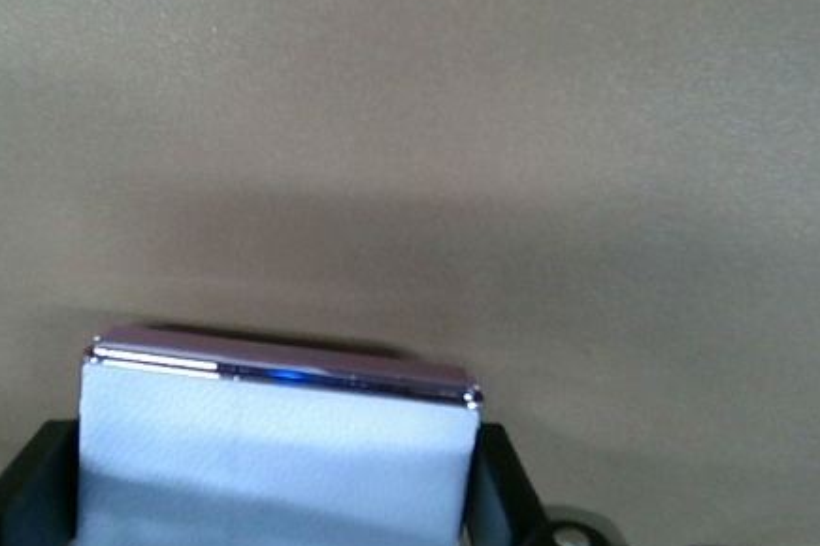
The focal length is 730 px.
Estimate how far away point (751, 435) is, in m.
0.160
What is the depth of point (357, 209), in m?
0.153
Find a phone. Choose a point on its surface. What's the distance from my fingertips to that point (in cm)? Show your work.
Where the fingertips would meet: at (280, 449), depth ≈ 16.4 cm
Phone: at (276, 486), depth ≈ 13.4 cm
Forward = object depth - fingertip depth = 13.4 - 16.4 = -3.0 cm
Right of the fingertips ≈ 0.1 cm
Down from the fingertips ≈ -0.4 cm
Total distance = sqrt(forward^2 + right^2 + down^2) = sqrt((-3.0)^2 + 0.1^2 + (-0.4)^2) = 3.0 cm
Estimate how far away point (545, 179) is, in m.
0.154
